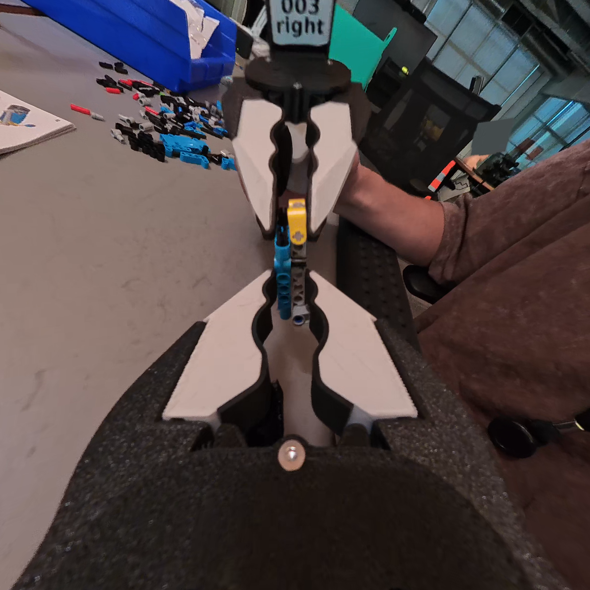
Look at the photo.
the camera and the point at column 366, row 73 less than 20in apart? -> nope
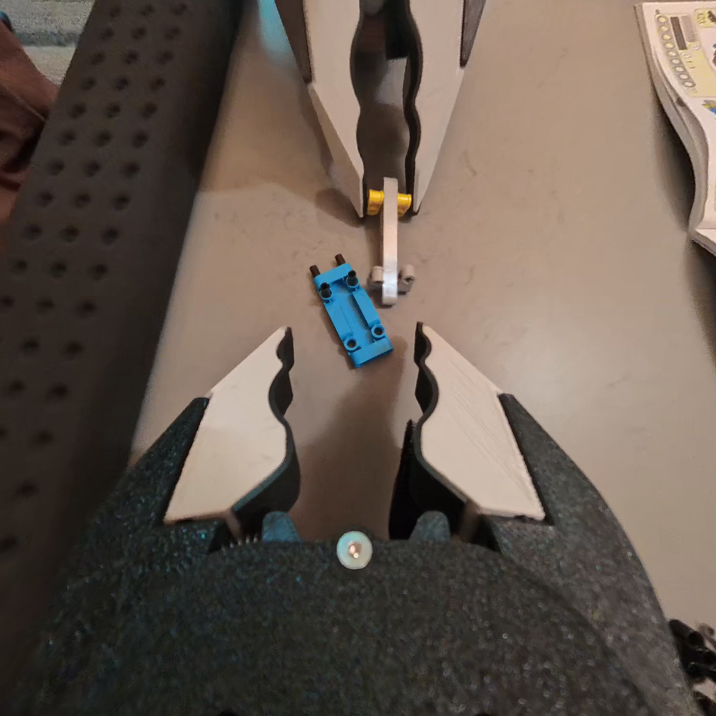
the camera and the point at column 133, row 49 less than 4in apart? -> nope
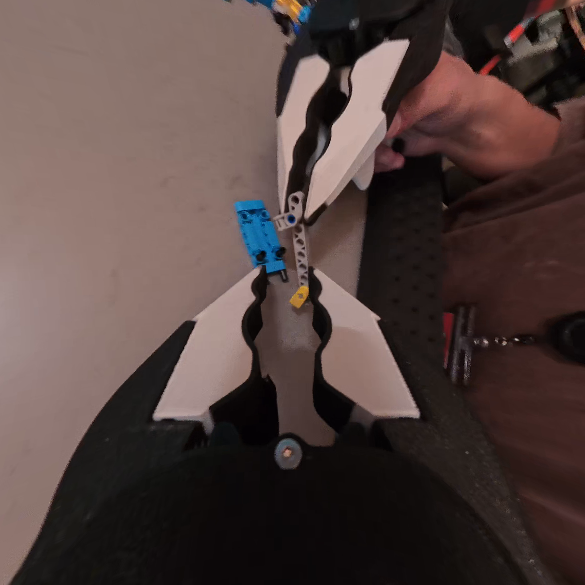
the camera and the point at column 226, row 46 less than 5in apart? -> nope
